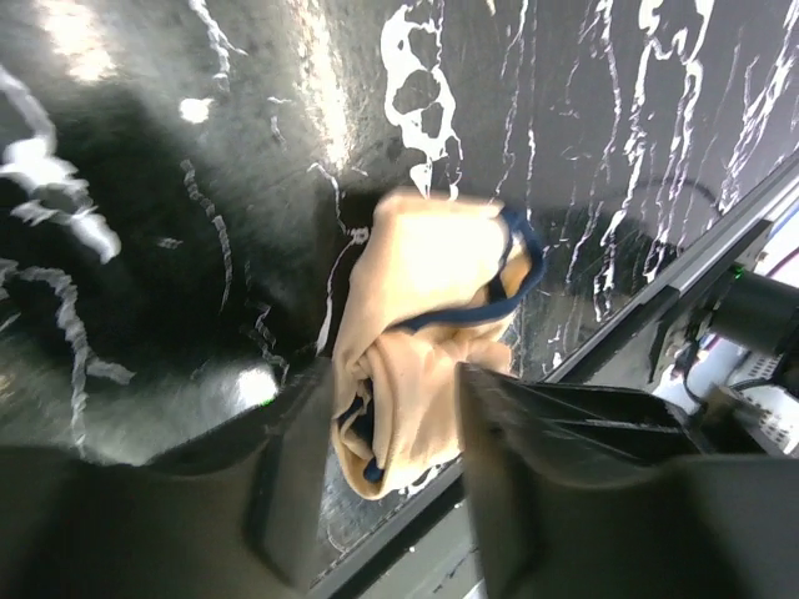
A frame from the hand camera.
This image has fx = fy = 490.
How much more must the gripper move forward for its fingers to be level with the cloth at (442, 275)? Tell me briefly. 2.8 cm from the fingertips.
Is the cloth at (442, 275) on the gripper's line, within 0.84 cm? No
